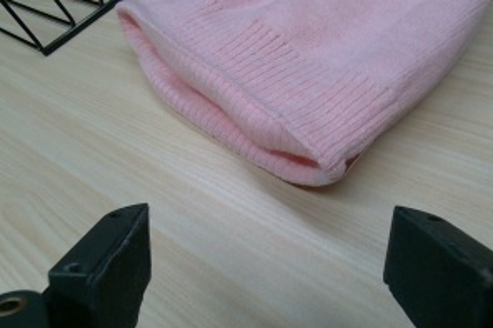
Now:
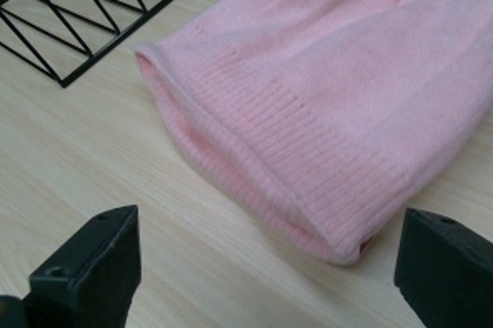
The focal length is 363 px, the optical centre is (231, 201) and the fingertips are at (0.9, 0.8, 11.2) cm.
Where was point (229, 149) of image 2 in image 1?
[210, 82]
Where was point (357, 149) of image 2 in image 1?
[340, 73]
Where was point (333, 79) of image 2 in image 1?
[315, 17]
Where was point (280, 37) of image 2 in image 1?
out of view
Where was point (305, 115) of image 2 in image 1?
[288, 52]
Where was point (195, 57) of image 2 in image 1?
[177, 8]
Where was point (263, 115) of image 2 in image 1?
[245, 53]
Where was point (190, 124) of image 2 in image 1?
[172, 70]
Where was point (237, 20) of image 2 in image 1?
out of view
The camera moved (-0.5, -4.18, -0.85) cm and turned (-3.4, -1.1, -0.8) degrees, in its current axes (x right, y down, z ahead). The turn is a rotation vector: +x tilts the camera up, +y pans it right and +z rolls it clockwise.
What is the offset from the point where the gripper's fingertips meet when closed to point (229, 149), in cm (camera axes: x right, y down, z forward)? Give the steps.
Same point in image 1: (210, 82)
Lens distortion: small
Corrected for the turn = (210, 82) rotated by (3.4, 1.1, 0.8) degrees = (218, 58)
Disparity in y = 58 − 149 = -91 px
Pixels from centre = 58 − 201 = -143 px
Depth = (focal length × move down − pixels from centre × move ahead) / disparity = (363 × (-4.18) − (-143) × (-0.85)) / (-91) = (-1517.34 − 121.55) / (-91) = -1638.89 / (-91) = 18.0 cm
Right of the camera = (x − centre x) × depth / focal length = (229 − 231) × 18.0 / 363 = -0.1 cm
Down from the camera = (y − centre y) × depth / focal length = (149 − 201) × 18.0 / 363 = -2.6 cm
From the fingertips = (right, down, depth) − fingertips = (-0.1, -2.6, 18.0) − (0.9, 0.8, 11.2) = (-1.0, -3.4, 6.8) cm
Between the fingers? no
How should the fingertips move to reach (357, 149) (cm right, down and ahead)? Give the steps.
Same point in image 1: (340, 73)
Lens distortion: small
Corrected for the turn = (340, 73) rotated by (3.4, 1.1, 0.8) degrees = (352, 49)
Disparity in y = 49 − 149 = -100 px
Pixels from centre = 49 − 201 = -152 px
Depth = (focal length × move down − pixels from centre × move ahead) / disparity = (363 × (-4.18) − (-152) × (-0.85)) / (-100) = (-1517.34 − 129.2) / (-100) = -1646.54 / (-100) = 16.5 cm
Right of the camera = (x − centre x) × depth / focal length = (357 − 231) × 16.5 / 363 = 5.7 cm
Down from the camera = (y − centre y) × depth / focal length = (149 − 201) × 16.5 / 363 = -2.4 cm
From the fingertips = (right, down, depth) − fingertips = (5.7, -2.4, 16.5) − (0.9, 0.8, 11.2) = (4.8, -3.2, 5.3) cm
Between the fingers? no
